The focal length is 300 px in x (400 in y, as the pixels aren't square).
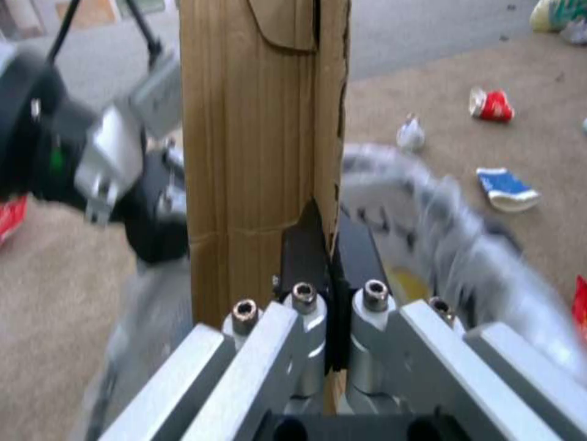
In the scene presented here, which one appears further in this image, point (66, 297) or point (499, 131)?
point (499, 131)

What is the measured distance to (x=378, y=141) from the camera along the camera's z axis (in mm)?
959

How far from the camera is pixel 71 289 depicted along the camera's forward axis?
709 millimetres

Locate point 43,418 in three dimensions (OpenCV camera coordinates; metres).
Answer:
(-0.440, 0.262, 0.514)

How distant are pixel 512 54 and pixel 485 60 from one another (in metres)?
0.128

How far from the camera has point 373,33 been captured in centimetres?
175.3

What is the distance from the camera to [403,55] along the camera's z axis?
4.793 ft

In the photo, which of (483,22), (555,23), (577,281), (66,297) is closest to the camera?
(577,281)

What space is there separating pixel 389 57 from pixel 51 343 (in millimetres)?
1528

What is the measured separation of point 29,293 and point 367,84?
1.256 m

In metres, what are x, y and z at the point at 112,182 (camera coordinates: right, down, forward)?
(-0.101, -0.016, 0.162)

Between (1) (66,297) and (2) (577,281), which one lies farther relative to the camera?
(1) (66,297)

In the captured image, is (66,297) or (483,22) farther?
(483,22)

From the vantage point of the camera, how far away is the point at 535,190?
0.735m

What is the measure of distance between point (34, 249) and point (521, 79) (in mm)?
1723

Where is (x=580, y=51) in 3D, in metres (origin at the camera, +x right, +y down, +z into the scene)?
(1.234, -0.542, 1.253)

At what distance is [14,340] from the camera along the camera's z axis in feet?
2.073

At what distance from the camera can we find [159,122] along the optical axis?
6.91 inches

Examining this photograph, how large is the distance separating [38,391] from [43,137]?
57.4 centimetres

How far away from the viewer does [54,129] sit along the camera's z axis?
173mm

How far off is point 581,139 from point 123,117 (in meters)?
1.166

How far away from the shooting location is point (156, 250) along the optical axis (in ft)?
0.663

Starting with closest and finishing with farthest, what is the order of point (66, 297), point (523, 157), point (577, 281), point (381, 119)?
point (577, 281)
point (66, 297)
point (523, 157)
point (381, 119)
